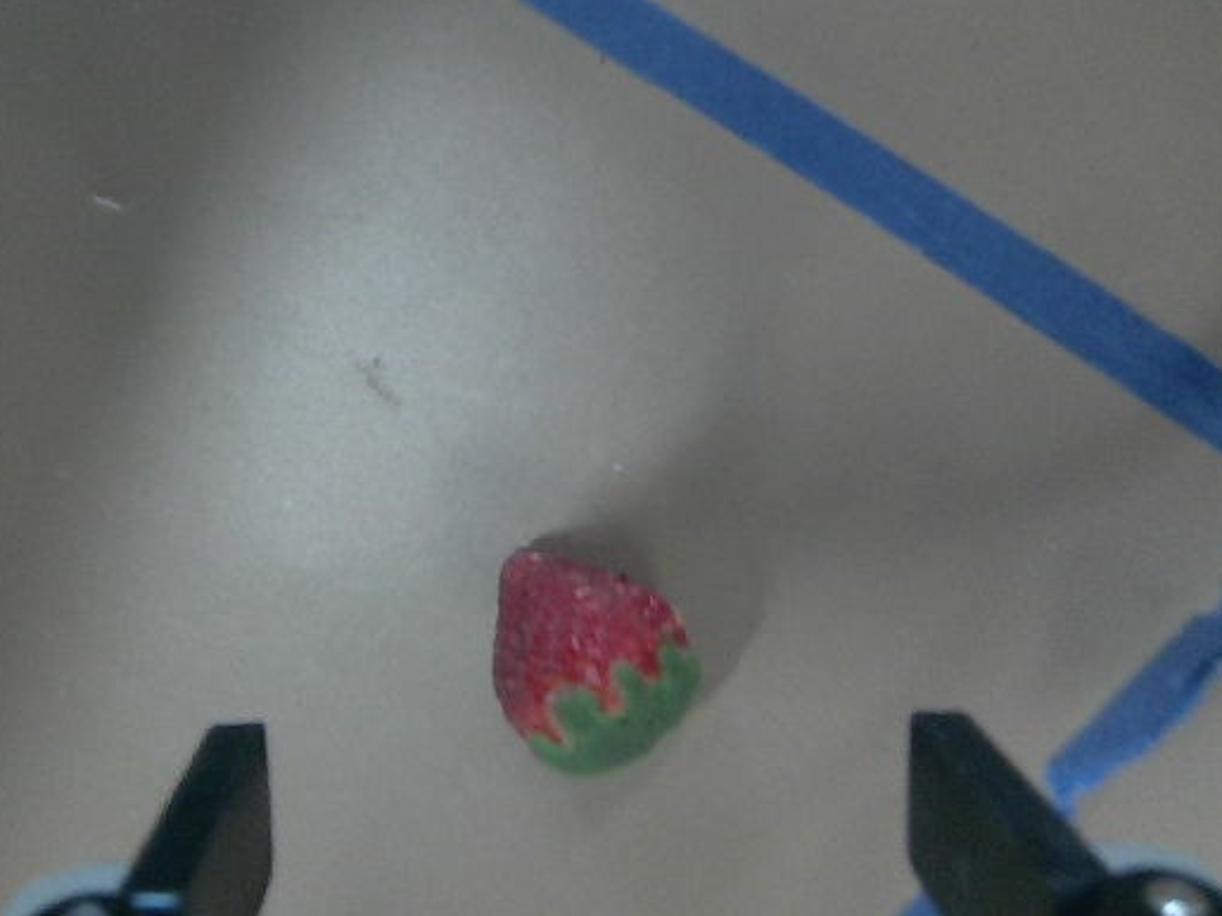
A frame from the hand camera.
the strawberry width ... 0.03 meters
